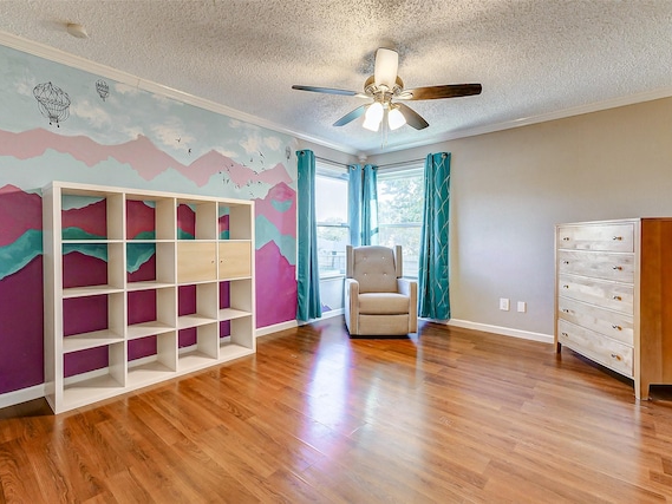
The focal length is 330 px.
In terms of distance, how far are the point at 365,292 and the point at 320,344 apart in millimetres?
937

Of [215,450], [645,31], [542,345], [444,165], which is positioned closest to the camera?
[215,450]

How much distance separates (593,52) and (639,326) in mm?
1893

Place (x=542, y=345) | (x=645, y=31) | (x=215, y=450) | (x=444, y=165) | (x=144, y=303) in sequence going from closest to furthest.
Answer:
(x=215, y=450) < (x=645, y=31) < (x=144, y=303) < (x=542, y=345) < (x=444, y=165)

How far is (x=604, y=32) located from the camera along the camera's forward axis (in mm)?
2054

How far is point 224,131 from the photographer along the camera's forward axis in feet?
10.9

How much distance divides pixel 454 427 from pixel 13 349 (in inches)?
112

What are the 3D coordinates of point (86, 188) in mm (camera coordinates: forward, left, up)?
(2110, 1604, 411)

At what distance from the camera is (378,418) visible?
201 centimetres

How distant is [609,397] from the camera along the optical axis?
2289 mm

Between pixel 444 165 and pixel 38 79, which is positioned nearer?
pixel 38 79

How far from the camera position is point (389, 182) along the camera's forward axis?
4.87 m

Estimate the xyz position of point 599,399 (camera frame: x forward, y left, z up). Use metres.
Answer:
(2.26, -1.78, -1.00)

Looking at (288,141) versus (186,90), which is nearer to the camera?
(186,90)

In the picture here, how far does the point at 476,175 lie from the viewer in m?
3.93

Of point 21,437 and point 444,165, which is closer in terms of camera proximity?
point 21,437

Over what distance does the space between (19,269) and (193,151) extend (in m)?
1.59

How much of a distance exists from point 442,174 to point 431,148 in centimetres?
43

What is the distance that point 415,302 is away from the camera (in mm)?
3614

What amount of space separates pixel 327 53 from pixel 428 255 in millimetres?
2663

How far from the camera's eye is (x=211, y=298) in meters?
2.97

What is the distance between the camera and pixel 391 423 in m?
1.96

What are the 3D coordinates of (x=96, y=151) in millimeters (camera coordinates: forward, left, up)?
(2489, 1820, 762)
